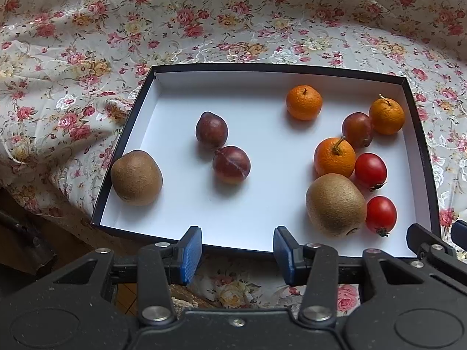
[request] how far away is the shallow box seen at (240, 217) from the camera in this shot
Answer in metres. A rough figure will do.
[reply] 0.26
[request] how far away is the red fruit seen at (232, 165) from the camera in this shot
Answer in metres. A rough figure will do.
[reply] 0.26
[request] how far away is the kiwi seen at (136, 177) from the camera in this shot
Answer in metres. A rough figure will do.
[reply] 0.25
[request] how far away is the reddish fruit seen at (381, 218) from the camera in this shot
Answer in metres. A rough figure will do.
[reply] 0.22
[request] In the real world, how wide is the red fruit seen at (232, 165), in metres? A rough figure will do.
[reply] 0.04
